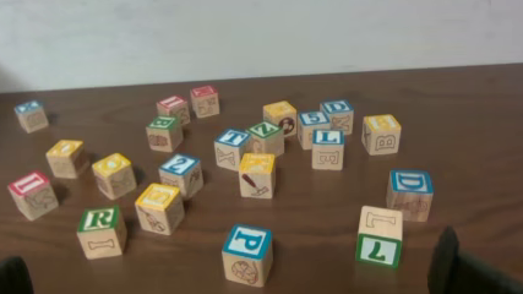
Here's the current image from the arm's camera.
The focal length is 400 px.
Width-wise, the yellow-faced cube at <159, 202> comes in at 4.3 cm.
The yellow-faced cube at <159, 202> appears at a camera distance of 33.2 cm.
